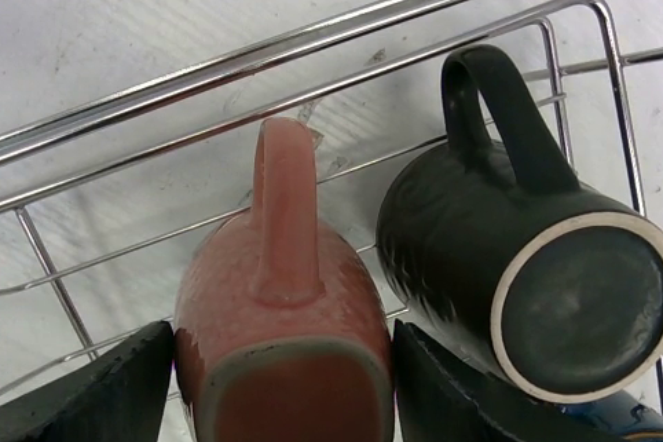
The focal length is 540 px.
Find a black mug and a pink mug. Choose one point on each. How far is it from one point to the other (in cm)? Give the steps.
Black mug: at (553, 284), depth ≈ 12.2 cm
Pink mug: at (285, 376), depth ≈ 11.1 cm
Gap in the image plane ≈ 6.4 cm
Depth gap = 12.2 − 11.1 = 1.1 cm
Straight-line distance = √(gap in the image plane² + depth gap²) = √(6.4² + 1.1²) = 6.5 cm
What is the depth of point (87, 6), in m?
0.187
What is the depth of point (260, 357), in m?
0.109
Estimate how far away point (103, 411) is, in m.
0.098
